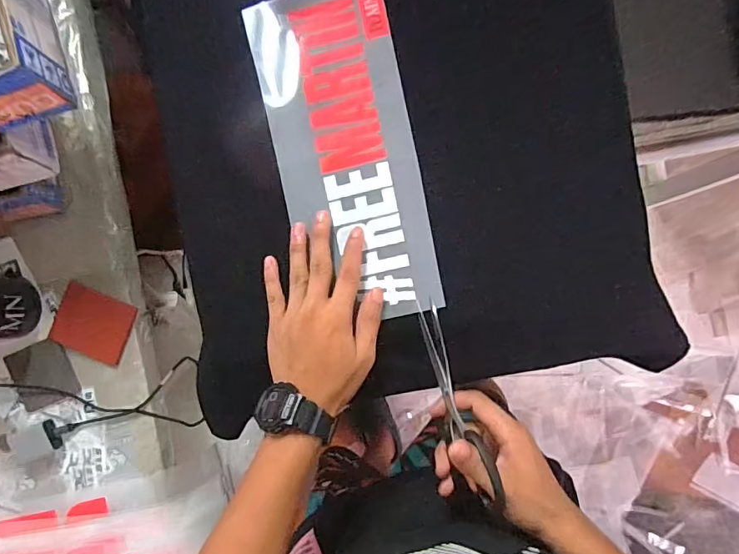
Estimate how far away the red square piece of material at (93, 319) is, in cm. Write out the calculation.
Endpoints: (56, 309), (129, 340)
Actual span ≈ 9.7 cm
Span in the image = √((129 − 56)² + (340 − 309)²) = 79 px
Focal length ≈ 480 px
Distance from the camera = focal length × actual span ÷ span in the image = 480 × 9.7 ÷ 79 = 58.9 cm
